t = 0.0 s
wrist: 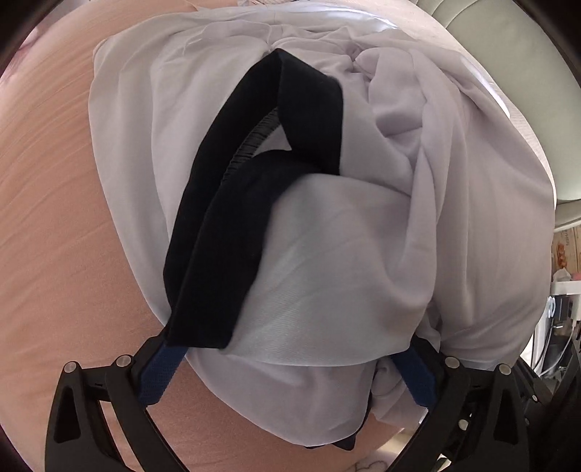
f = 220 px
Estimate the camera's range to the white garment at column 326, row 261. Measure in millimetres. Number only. 71
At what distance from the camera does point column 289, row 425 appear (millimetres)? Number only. 94
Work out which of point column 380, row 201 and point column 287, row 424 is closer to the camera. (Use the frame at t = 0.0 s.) point column 380, row 201
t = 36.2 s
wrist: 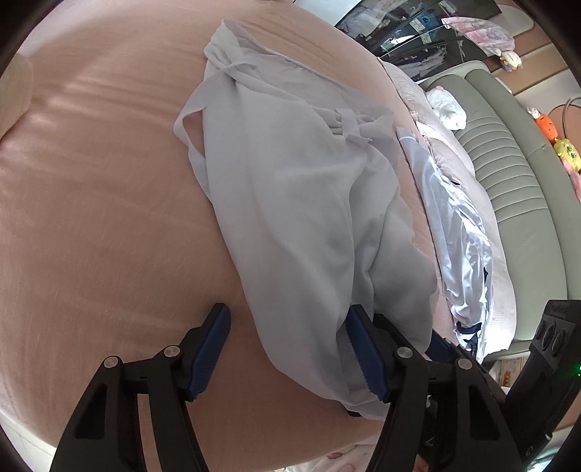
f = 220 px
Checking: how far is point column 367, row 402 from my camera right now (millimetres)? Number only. 101
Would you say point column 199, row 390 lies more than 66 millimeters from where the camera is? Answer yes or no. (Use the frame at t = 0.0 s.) Yes
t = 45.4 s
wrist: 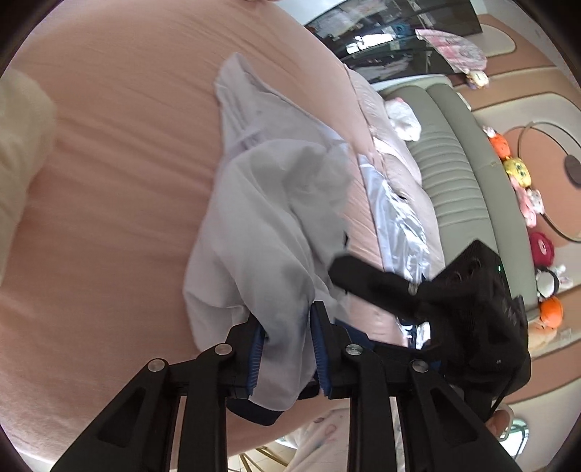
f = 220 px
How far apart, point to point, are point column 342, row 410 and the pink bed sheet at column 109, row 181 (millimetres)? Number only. 438
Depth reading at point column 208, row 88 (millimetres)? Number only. 189
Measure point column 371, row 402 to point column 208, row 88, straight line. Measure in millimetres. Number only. 282
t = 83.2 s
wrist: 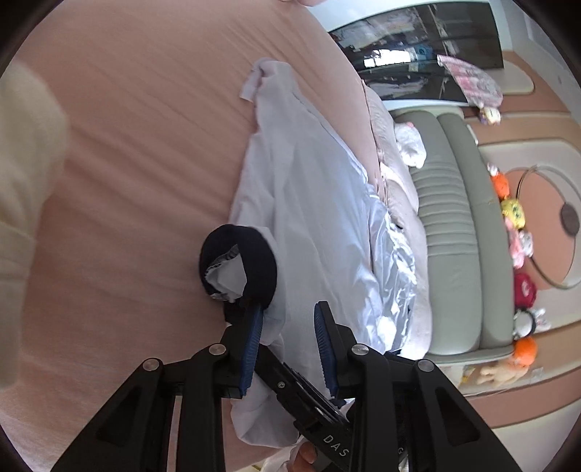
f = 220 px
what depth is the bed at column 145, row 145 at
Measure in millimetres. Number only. 120
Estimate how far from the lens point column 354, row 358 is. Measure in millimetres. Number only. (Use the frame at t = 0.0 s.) 71
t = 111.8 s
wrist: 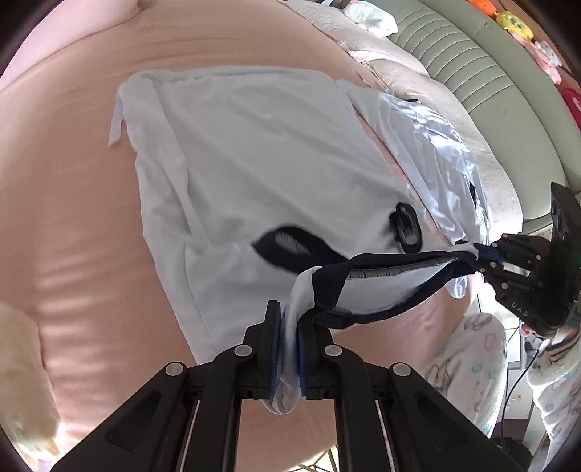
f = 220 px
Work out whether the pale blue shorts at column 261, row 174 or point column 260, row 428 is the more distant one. pale blue shorts at column 261, row 174
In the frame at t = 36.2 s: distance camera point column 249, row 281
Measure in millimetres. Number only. 111
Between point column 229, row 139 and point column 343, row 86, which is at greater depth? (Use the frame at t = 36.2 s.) point column 343, row 86
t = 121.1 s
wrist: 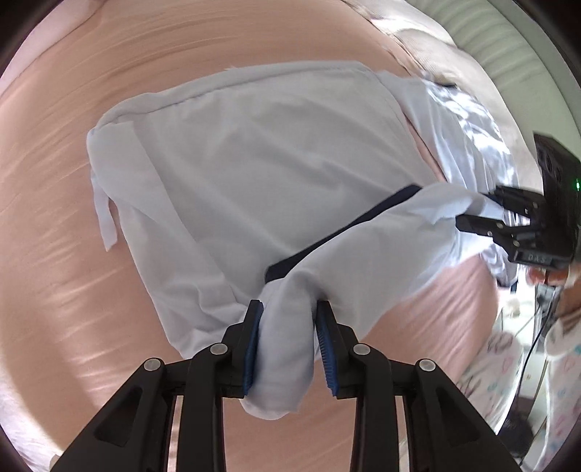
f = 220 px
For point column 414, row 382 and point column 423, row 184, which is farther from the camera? point column 423, row 184
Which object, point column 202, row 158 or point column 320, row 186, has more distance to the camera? point column 320, row 186
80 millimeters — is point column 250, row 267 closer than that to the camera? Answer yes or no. No
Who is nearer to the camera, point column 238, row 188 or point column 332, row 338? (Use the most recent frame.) point column 332, row 338
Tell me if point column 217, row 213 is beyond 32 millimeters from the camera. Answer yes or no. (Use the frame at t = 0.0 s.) Yes
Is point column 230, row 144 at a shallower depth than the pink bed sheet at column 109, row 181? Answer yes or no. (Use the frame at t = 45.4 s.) No
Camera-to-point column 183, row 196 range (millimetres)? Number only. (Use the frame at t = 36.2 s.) 116
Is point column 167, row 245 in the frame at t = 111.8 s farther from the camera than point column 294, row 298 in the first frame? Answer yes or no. Yes
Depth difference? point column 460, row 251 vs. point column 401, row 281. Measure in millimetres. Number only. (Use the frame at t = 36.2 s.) 170
